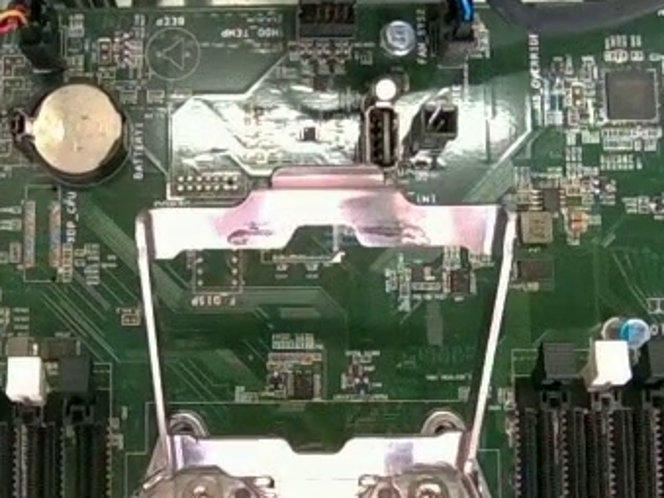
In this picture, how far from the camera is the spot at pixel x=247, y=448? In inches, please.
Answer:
Around 6.2 in.
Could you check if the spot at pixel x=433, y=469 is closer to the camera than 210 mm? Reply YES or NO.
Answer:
YES.
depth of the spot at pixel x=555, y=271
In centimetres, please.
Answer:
Around 17.5 cm.
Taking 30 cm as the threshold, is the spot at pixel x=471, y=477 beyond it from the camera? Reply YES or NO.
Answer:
NO.
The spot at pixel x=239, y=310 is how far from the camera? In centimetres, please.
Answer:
Around 16.8 cm.
